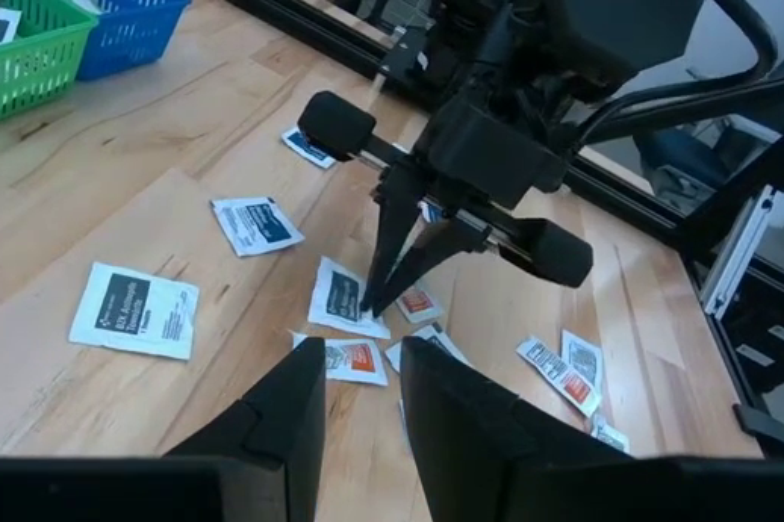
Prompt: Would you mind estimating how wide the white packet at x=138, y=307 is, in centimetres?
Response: 5.6 centimetres

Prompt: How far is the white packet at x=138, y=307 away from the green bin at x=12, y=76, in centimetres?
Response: 16.1 centimetres

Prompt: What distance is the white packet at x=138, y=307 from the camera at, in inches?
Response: 10.0 inches

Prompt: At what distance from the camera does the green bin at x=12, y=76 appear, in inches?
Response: 11.1 inches

